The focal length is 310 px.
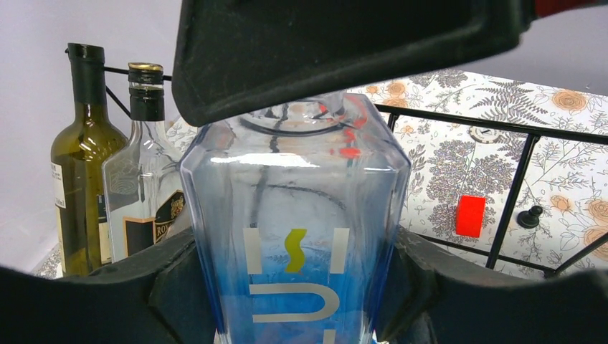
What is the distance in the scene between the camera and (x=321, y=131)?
84 millimetres

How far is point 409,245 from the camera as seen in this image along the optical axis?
3.74 inches

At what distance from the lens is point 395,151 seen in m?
0.078

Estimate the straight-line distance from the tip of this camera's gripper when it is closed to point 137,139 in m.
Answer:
0.208

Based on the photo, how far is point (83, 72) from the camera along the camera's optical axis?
11.76 inches

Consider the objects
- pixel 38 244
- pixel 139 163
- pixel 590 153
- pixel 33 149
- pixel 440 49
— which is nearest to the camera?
pixel 440 49

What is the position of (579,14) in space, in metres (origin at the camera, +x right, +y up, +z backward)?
(0.358, 0.210, -0.399)

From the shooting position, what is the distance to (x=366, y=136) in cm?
8.3

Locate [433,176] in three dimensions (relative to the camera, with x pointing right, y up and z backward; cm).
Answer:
(17.0, -0.2, -40.9)

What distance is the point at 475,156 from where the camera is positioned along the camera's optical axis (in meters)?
0.414

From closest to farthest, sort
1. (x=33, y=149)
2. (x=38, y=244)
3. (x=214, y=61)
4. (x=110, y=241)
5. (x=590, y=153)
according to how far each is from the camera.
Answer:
(x=214, y=61) < (x=110, y=241) < (x=590, y=153) < (x=33, y=149) < (x=38, y=244)

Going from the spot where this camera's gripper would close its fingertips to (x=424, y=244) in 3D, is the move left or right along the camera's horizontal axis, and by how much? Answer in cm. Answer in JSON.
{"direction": "right", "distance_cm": 3.9}

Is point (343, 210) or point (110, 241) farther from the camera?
point (110, 241)

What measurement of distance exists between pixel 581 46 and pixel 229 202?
0.562 m

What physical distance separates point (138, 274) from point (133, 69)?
0.253m

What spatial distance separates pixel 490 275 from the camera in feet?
0.223

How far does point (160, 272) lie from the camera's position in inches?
2.86

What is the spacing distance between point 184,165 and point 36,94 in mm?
462

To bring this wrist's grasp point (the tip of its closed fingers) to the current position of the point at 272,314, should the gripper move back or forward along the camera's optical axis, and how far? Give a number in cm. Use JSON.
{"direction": "back", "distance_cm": 5.0}

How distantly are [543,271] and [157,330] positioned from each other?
1.270 ft

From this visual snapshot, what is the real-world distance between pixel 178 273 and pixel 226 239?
0.015 m

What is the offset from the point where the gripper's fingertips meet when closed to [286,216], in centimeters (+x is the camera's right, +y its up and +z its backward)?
(-0.3, 0.8, 6.9)

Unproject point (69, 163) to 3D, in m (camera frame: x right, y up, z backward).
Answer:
(-0.234, 0.012, -0.302)

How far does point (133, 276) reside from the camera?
66 mm

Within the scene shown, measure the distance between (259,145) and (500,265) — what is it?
0.357 m

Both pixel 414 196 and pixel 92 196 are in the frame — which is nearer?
pixel 92 196

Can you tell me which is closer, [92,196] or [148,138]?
[148,138]
